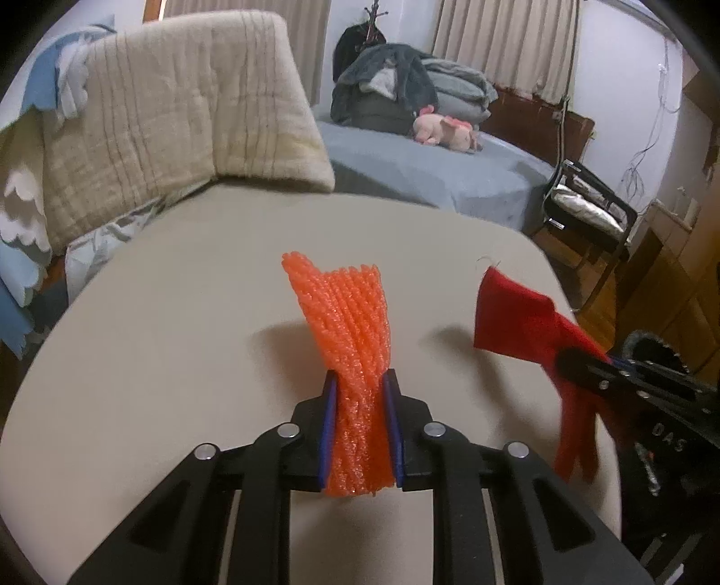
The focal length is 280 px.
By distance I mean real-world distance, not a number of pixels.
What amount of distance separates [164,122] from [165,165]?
63 millimetres

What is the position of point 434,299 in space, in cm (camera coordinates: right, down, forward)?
(6.8, -0.7, 24.7)

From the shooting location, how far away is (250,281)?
0.766ft

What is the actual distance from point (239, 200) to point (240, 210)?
0.102ft

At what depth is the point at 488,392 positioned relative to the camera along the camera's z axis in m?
0.185

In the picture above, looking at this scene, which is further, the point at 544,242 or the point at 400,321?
the point at 544,242

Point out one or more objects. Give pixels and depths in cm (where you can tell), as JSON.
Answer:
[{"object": "beige table", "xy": [189, 324], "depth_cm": 19.1}, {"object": "orange foam net", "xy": [351, 324]}]

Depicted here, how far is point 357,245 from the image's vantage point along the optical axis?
0.289m

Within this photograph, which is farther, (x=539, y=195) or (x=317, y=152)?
(x=539, y=195)

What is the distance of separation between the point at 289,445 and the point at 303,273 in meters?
0.090

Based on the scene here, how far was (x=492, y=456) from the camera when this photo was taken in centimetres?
6.7

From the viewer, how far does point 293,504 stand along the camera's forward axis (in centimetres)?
11.9

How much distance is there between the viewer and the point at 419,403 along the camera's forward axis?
93 millimetres

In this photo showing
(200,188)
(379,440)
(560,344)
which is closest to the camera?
(379,440)

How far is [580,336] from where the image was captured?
5.01 inches

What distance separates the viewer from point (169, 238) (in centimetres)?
26.6

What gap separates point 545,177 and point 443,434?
165.9cm

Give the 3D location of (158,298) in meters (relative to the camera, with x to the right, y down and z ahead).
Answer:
(-0.184, -0.008, 0.203)
